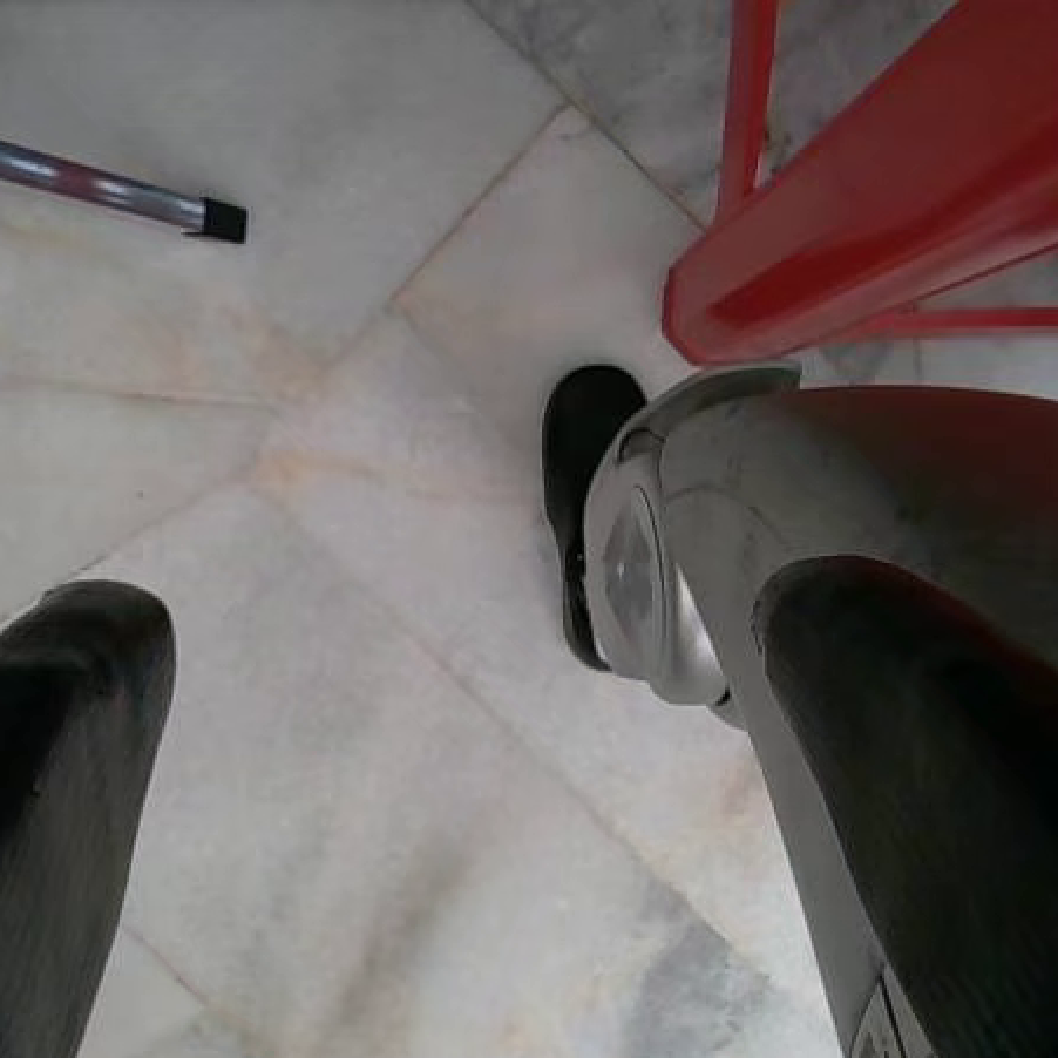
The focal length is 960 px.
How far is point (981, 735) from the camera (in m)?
0.068
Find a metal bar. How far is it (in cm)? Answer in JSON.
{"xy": [1002, 141], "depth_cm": 26.1}
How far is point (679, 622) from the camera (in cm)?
33.7
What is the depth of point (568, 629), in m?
0.620
